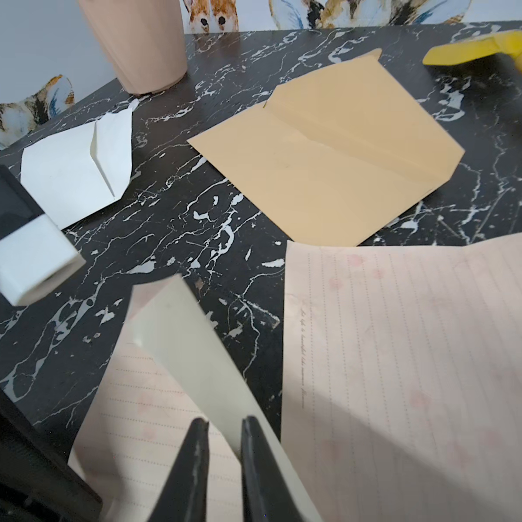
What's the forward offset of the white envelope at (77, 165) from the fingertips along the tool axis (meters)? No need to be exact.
0.29
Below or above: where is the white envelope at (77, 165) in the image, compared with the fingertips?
Above
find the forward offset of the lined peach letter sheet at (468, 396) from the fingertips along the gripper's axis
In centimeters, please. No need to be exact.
3
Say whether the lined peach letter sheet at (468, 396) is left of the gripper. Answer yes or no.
No
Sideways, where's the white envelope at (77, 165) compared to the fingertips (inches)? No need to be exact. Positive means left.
7
